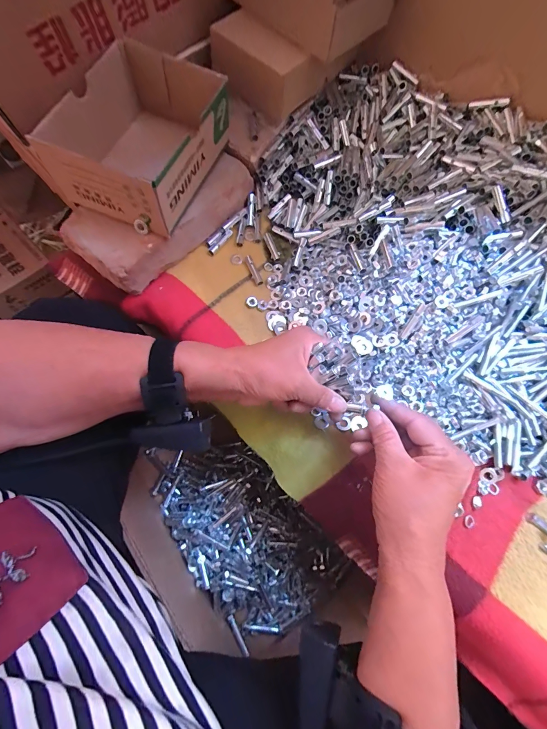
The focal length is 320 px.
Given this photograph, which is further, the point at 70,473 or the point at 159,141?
the point at 159,141

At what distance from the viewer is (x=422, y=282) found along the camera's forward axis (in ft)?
1.22

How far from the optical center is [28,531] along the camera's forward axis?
0.769 ft

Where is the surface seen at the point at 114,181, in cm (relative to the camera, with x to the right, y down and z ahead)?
(-15.7, -18.1, 31.6)

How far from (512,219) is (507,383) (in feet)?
0.62

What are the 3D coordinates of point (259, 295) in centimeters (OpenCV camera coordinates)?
(-1.8, -9.0, 41.6)

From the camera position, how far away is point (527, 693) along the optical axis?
29.6 cm

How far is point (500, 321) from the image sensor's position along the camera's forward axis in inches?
14.49

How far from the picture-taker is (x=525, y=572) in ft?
1.01

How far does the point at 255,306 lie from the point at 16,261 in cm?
47.4

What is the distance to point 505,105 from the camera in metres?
0.40

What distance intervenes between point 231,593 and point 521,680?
0.34 meters

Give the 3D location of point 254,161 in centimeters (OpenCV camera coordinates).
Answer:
(-2.5, -27.5, 43.4)

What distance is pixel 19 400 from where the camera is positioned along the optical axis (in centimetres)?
25.5

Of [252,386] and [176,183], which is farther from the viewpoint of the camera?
[176,183]

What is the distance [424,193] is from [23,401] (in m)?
0.49

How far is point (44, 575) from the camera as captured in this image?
0.725 ft

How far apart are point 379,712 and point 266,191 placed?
0.53 m

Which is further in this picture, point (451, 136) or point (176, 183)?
point (451, 136)

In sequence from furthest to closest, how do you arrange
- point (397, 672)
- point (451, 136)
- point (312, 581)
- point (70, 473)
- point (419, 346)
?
point (312, 581) > point (451, 136) > point (419, 346) > point (70, 473) > point (397, 672)

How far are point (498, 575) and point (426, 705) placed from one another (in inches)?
6.46

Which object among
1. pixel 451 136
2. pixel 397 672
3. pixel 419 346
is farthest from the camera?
pixel 451 136

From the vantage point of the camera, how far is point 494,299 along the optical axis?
356mm
